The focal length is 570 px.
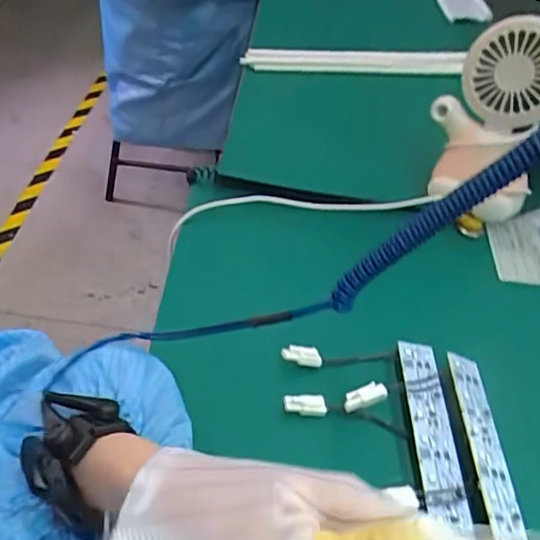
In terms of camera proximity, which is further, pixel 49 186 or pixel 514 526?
pixel 49 186

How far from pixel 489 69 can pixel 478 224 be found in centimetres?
12.7

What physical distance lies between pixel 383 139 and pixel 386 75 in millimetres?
128

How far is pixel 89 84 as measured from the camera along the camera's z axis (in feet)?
8.557

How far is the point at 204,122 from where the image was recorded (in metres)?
1.705

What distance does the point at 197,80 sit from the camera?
1.591m

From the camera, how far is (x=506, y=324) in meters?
0.493

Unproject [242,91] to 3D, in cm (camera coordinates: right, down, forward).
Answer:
(-4.0, -25.0, 80.1)

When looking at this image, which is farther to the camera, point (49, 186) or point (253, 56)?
point (49, 186)

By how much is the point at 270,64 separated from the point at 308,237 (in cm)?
32.7

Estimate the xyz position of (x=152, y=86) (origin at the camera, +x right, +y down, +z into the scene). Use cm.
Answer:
(-32.7, -50.7, 156.9)

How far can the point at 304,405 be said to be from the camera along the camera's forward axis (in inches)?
13.95

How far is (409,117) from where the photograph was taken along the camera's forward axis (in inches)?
35.35

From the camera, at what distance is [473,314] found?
0.498m

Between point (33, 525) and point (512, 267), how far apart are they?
1.343 ft

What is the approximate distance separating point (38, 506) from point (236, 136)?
72.4cm

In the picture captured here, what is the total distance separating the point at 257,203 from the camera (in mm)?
507

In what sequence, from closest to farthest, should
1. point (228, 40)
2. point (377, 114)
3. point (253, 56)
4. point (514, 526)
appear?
1. point (514, 526)
2. point (253, 56)
3. point (377, 114)
4. point (228, 40)

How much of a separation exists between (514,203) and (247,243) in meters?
0.240

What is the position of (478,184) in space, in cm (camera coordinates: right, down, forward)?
(7.0, -2.9, 20.0)

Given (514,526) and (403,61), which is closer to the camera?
(514,526)

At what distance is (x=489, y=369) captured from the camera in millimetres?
502

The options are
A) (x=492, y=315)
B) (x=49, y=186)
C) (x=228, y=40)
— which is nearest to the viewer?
(x=492, y=315)
